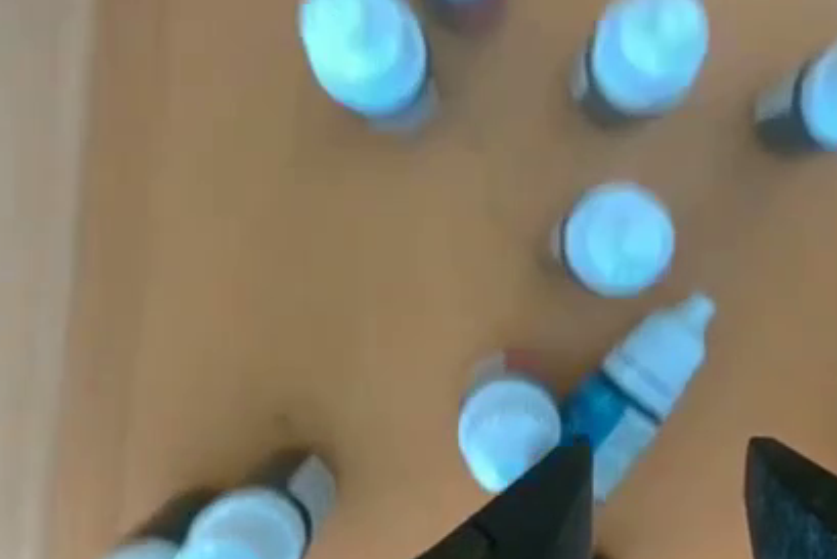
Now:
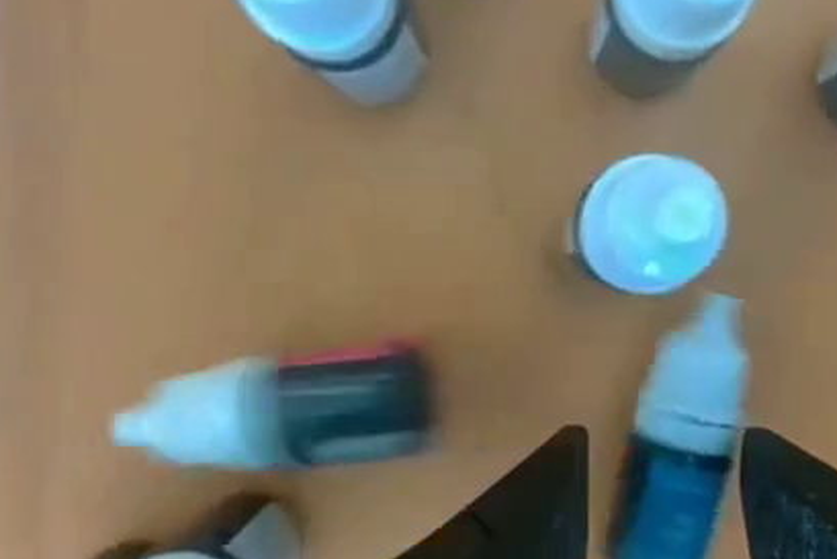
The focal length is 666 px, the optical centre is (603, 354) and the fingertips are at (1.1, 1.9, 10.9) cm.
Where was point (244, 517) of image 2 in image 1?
[292, 466]
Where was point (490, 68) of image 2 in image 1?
[491, 107]
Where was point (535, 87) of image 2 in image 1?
[527, 122]
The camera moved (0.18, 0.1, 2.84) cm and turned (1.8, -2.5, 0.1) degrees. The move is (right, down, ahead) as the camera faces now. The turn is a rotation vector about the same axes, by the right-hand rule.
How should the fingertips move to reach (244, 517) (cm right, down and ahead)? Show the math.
Same point in image 1: (292, 466)
Lens distortion: small
With the camera's turn undone = (292, 466) rotated by (-1.8, 2.5, -0.1) degrees = (325, 486)
Shift in x = 325 - 244 = 81 px
Pixels from centre = 325 - 603 = -278 px
Depth = (focal length * move right - pixels from centre * move ahead) / shift = (666 * 0.18 - (-278) * 2.84) / 81 = (119.88 - (-789.52)) / 81 = 909.4 / 81 = 11.2 cm
Right of the camera = (x - centre x) * depth / focal length = (244 - 603) * 11.2 / 666 = -6.0 cm
Down from the camera = (y - centre y) * depth / focal length = (517 - 354) * 11.2 / 666 = 2.7 cm
From the fingertips = (right, down, depth) - fingertips = (-6.0, 2.7, 11.2) - (1.1, 1.9, 10.9) = (-7.1, 0.8, 0.3) cm
Would the fingertips close on that exact spot? no
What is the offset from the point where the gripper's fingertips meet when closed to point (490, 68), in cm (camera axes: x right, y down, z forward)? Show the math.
Same point in image 1: (491, 107)
Lens distortion: small
With the camera's turn undone = (491, 107) rotated by (-1.8, 2.5, -0.1) degrees = (521, 132)
Shift in y = 132 - 68 = 64 px
Pixels from centre = 132 - 354 = -222 px
Depth = (focal length * move down - pixels from centre * move ahead) / shift = (666 * 0.1 - (-222) * 2.84) / 64 = (66.6 - (-630.48)) / 64 = 697.08 / 64 = 10.9 cm
Right of the camera = (x - centre x) * depth / focal length = (490 - 603) * 10.9 / 666 = -1.8 cm
Down from the camera = (y - centre y) * depth / focal length = (68 - 354) * 10.9 / 666 = -4.7 cm
From the fingertips = (right, down, depth) - fingertips = (-1.8, -4.7, 10.9) - (1.1, 1.9, 10.9) = (-2.9, -6.6, 0.0) cm
Would the fingertips close on that exact spot? no
